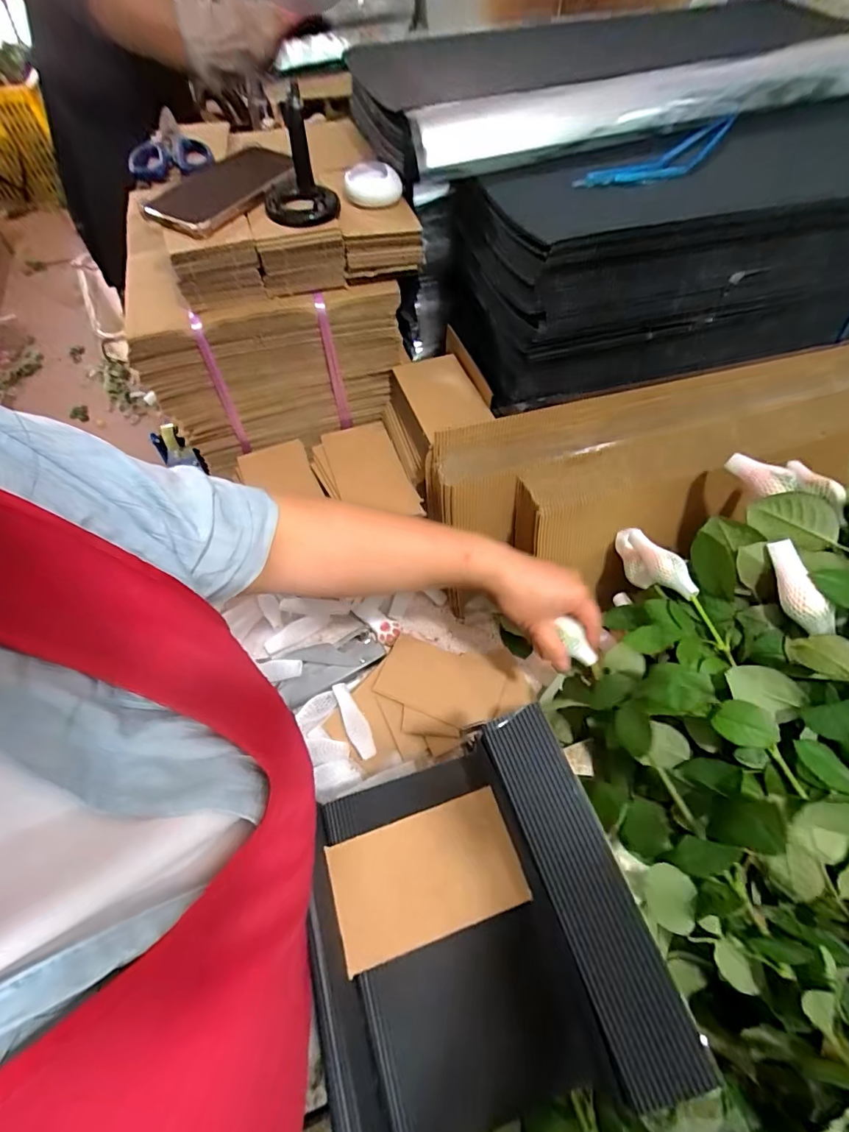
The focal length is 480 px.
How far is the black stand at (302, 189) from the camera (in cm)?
41.8
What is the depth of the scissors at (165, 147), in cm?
50.1
